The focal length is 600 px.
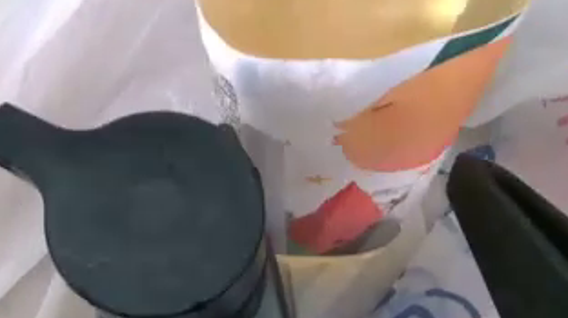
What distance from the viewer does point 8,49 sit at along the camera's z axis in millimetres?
185

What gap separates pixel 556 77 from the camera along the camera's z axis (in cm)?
18.5

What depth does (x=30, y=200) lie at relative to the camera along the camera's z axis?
0.635 ft

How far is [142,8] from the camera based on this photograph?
212 mm

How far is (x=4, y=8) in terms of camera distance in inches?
7.00
